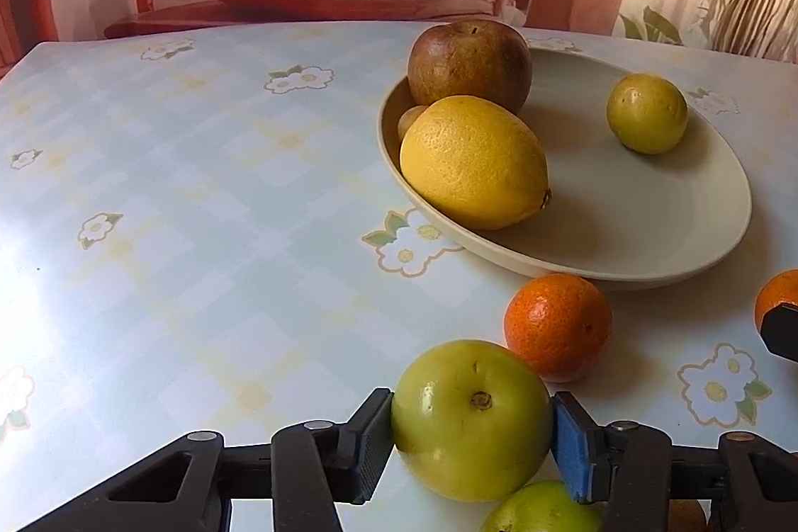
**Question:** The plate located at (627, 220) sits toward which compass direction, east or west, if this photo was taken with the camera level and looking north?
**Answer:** East

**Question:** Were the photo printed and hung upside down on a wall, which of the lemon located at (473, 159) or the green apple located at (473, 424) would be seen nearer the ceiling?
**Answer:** The green apple

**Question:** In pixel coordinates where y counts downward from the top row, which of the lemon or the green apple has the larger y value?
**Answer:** The green apple

